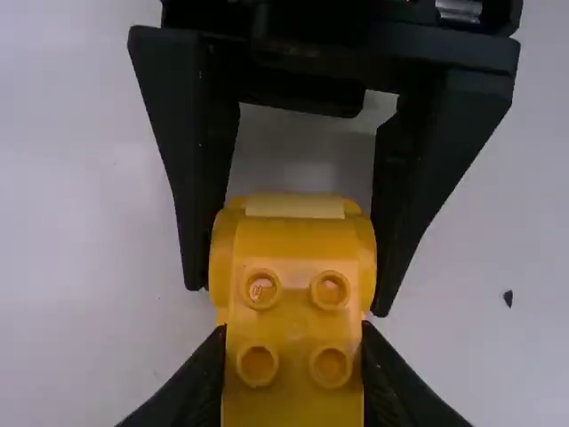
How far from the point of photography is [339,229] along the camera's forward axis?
94 millimetres

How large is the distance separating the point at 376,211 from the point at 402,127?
31mm

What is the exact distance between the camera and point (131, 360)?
129 mm

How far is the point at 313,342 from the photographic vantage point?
8.1 centimetres

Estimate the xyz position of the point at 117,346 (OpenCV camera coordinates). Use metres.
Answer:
(-0.066, 0.049, 0.130)

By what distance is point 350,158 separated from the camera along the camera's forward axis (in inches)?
6.27

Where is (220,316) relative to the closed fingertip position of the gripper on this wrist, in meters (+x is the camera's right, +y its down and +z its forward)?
(-0.021, -0.006, 0.004)

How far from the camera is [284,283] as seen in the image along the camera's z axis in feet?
0.282

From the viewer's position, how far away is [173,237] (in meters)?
0.144

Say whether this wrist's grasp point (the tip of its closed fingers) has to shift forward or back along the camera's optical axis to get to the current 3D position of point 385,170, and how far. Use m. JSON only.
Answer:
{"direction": "forward", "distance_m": 0.037}

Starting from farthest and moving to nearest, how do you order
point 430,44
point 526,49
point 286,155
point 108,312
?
point 526,49 → point 286,155 → point 108,312 → point 430,44

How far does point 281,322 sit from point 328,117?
4.38 inches

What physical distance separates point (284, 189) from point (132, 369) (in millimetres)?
92

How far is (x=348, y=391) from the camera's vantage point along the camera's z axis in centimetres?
7.9

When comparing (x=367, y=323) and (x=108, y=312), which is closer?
(x=367, y=323)

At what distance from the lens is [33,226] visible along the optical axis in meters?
0.142

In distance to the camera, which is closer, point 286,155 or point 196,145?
point 196,145

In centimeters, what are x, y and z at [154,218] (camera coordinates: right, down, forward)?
(-5.8, 0.1, 14.6)

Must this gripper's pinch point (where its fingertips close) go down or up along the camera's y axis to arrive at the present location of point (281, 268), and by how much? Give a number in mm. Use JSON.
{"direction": "up", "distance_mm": 22}

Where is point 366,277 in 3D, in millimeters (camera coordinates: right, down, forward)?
(19, 16, 90)

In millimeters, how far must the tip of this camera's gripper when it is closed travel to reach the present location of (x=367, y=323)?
21

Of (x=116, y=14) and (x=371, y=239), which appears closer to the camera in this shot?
(x=371, y=239)

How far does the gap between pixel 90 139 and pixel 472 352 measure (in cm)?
18.6

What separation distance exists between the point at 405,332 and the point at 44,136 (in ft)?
0.582

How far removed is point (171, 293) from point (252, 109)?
90 millimetres

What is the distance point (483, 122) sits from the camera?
0.292 ft

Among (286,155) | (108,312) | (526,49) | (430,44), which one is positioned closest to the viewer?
(430,44)
